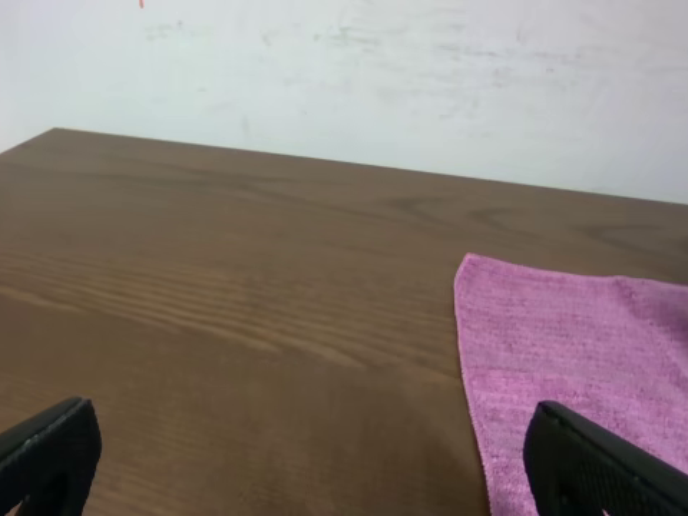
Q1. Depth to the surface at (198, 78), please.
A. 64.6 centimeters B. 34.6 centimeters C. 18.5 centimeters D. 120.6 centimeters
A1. A

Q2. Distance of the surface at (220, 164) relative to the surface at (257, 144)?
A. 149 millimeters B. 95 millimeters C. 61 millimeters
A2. B

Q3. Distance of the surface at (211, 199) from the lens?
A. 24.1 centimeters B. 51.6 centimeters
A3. B

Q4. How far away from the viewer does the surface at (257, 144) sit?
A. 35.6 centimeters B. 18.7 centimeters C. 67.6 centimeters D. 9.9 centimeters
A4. C

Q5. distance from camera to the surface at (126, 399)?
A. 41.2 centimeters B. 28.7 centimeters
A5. B

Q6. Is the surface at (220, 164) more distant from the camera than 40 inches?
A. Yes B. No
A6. B

